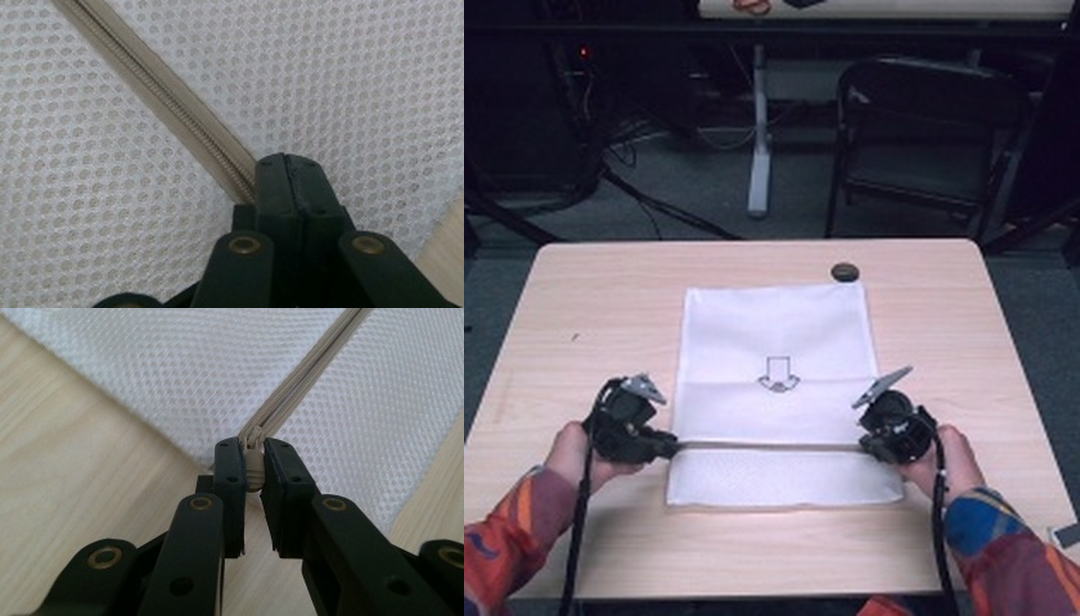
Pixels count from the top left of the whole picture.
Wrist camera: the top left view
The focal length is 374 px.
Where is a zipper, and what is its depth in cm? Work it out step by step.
Pixel: (139, 65)
Edges: (128, 83), (158, 56)
Size in the image = sqrt((158 - 128)^2 + (83 - 56)^2) = 40 px
True size: about 1.2 cm
Depth = focal length * true size / size in the image = 374 * 1.2 / 40 = 11.2 cm
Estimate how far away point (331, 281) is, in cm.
7.3
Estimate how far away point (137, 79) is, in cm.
11.7
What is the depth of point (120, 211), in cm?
11.1
